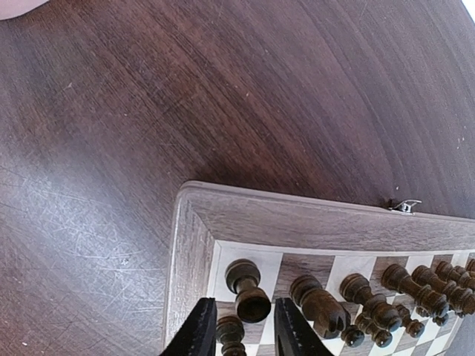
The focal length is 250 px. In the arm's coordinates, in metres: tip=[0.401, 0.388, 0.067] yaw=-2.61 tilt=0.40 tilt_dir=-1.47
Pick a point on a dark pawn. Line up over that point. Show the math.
Dark pawn: at (243, 274)
Where the gripper would land: (245, 311)
Gap right in the picture ≈ 0.001 m
Gap up in the picture ≈ 0.008 m
Picture right, in the arm's axes = (cos(yaw), sin(yaw)) = (cos(-2.61), sin(-2.61)) = (-0.862, -0.507)
Picture up, in the arm's axes = (-sin(yaw), cos(yaw)) = (0.507, -0.862)
Move = gap right × picture right + gap up × picture up = 0.001 × (-0.862, -0.507) + 0.008 × (0.507, -0.862) = (0.003, -0.007) m
Goal = tip + move = (0.401, 0.388) + (0.003, -0.007) = (0.404, 0.381) m
Length of the move = √(0.003² + (-0.007)²) = 0.008 m
Lined up before moving (within 0.02 m)? 0.008 < 0.02, so yes
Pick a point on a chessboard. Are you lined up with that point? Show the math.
Chessboard: at (294, 236)
Where the gripper would land: (245, 311)
Gap right in the picture ≈ 0.028 m
Gap up in the picture ≈ 0.023 m
Picture right, in the arm's axes = (cos(yaw), sin(yaw)) = (cos(-2.61), sin(-2.61)) = (-0.862, -0.507)
Picture up, in the arm's axes = (-sin(yaw), cos(yaw)) = (0.507, -0.862)
Move = gap right × picture right + gap up × picture up = 0.028 × (-0.862, -0.507) + 0.023 × (0.507, -0.862) = (-0.012, -0.034) m
Goal = tip + move = (0.401, 0.388) + (-0.012, -0.034) = (0.389, 0.354) m
Length of the move = √((-0.012)² + (-0.034)²) = 0.036 m
Lined up (within 0.02 m)? 0.036 ≥ 0.02, so no
